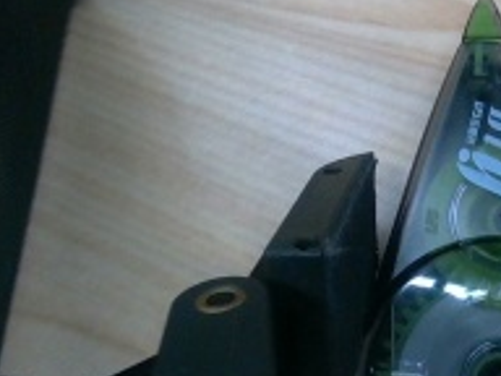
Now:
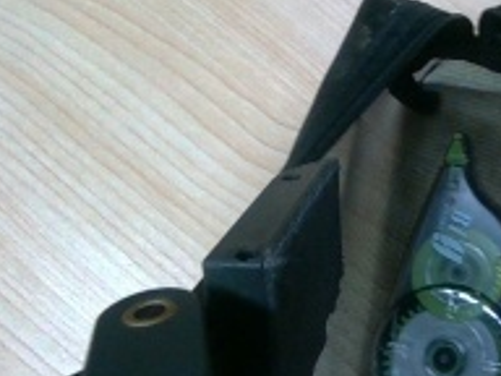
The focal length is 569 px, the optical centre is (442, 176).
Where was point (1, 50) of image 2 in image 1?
out of view
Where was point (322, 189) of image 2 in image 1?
on the gripper
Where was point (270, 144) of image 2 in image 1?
out of view
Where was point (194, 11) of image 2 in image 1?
out of view
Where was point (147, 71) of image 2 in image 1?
out of view
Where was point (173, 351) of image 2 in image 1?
on the gripper
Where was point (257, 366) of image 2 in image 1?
on the gripper
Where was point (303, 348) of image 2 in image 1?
on the gripper
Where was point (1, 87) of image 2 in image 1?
out of view
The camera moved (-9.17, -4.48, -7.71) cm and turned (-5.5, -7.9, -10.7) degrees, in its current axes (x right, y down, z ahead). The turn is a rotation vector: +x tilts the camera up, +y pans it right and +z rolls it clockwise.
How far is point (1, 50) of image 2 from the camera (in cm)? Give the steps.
In image 1: out of view, so can't triangulate
Depth ≈ 24.4 cm
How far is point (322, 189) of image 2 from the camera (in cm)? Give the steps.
In image 1: it moves with the camera, so can't triangulate
Depth ≈ 9.0 cm
